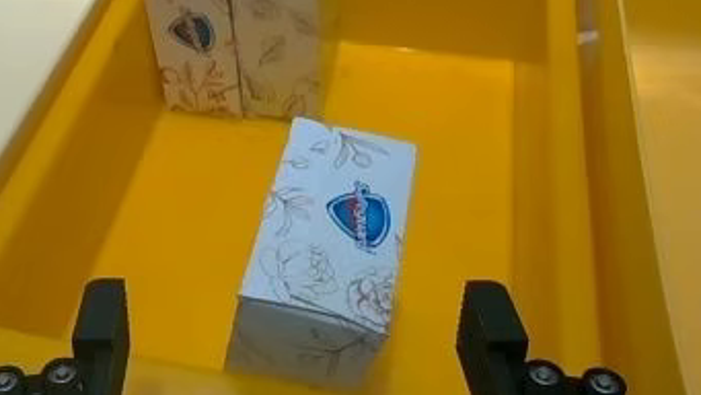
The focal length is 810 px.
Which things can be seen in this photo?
Floral-printed boxes, yellow bins, black gripper fingers
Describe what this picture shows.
A gripper's two black fingers are positioned over a yellow bin holding white boxes printed with flowers and a blue logo.
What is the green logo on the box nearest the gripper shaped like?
The logo is mainly blue, not green, and it is shaped like a shield.
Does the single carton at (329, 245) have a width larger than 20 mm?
Yes
